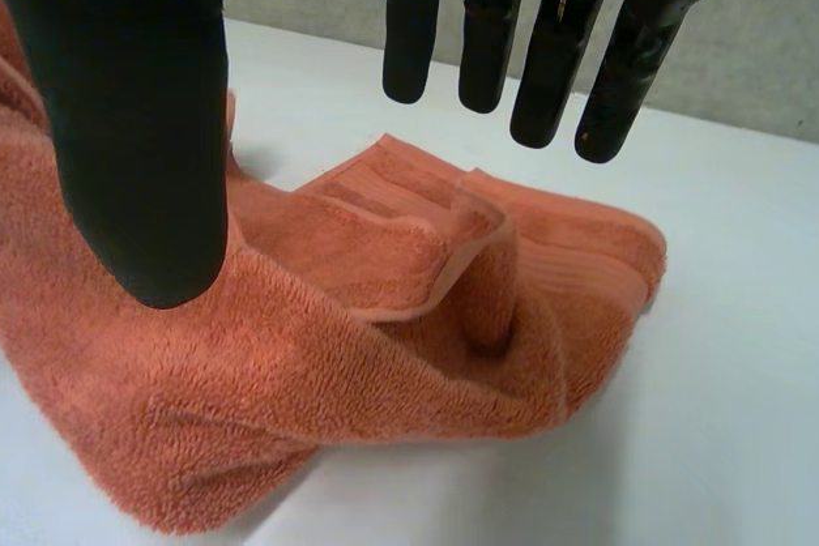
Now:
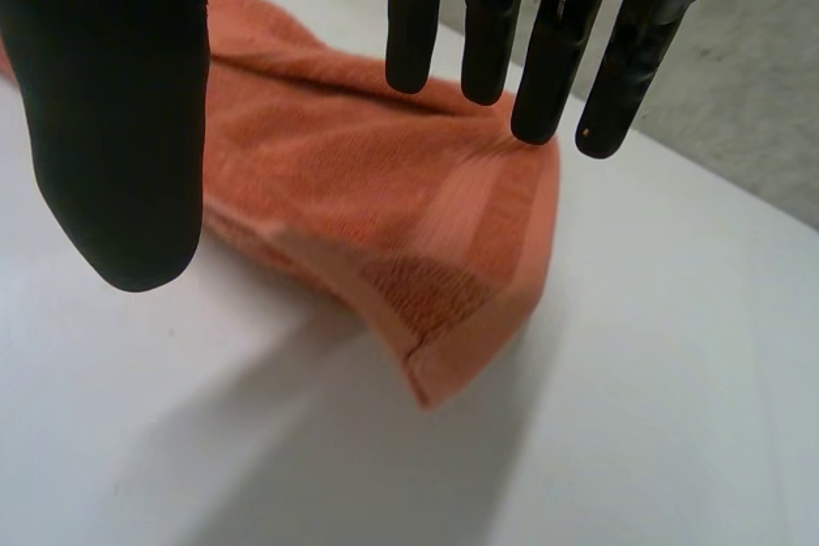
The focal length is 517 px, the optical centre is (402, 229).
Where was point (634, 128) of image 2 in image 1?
[789, 138]
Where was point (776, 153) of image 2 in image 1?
out of view
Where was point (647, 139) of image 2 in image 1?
[811, 147]
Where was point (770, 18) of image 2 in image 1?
out of view
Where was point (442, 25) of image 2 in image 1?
hidden
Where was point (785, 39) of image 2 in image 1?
out of view
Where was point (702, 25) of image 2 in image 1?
out of view
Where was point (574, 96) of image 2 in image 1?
[708, 121]
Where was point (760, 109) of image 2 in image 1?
out of view
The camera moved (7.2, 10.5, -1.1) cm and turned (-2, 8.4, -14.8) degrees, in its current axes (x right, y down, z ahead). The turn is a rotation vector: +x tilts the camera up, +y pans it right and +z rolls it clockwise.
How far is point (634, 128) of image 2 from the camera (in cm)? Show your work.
In image 1: (789, 138)
Lens distortion: small
With the camera's turn undone = (789, 138) rotated by (2, -8.4, 14.8) degrees = (695, 213)
Parallax in y = 213 - 128 = 85 px
Pixels from centre = 213 - 229 = -16 px
Depth = (focal length · move down - pixels from centre · move ahead) / parallax = (517 · 10.5 - (-16) · (-1.1)) / 85 = (5428.5 - 17.6) / 85 = 5410.9 / 85 = 63.7 cm
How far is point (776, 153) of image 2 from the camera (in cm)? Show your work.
In image 1: out of view, so can't triangulate
Estimated depth ≈ 57.2 cm
